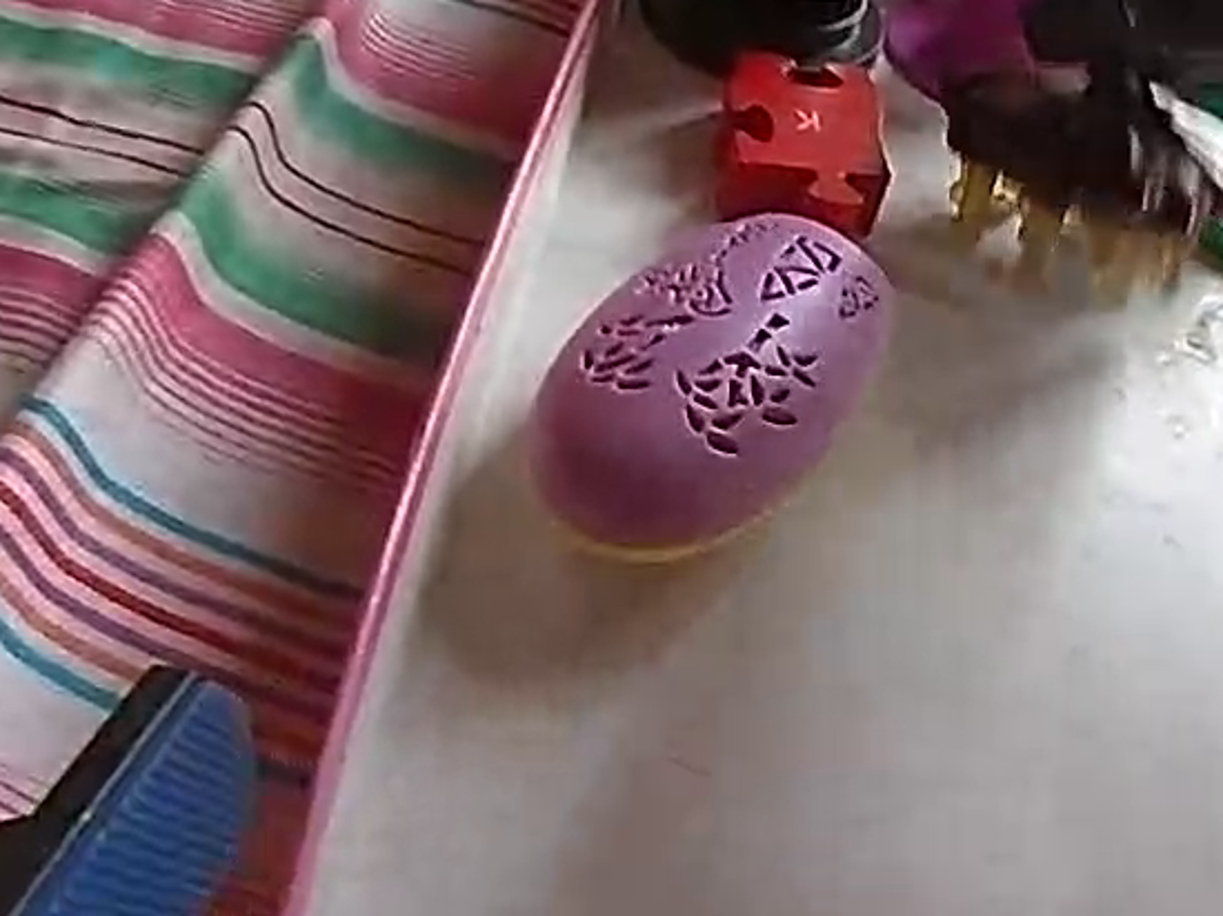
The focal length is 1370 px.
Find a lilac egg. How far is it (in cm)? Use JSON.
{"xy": [714, 379], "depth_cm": 19.6}
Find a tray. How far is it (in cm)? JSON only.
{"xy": [912, 830], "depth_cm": 18.3}
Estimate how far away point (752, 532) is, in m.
0.213
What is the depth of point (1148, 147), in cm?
25.5
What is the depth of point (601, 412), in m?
0.189
